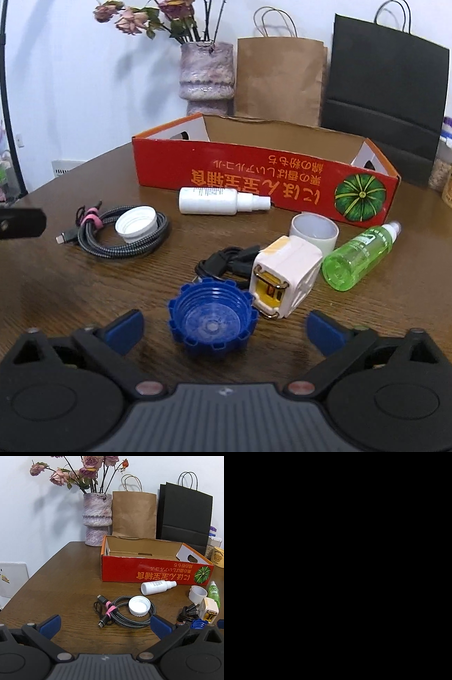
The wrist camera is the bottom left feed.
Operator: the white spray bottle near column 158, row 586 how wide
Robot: 28 mm
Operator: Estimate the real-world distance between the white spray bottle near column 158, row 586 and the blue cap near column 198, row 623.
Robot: 128 mm
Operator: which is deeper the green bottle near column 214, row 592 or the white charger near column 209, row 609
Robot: the green bottle
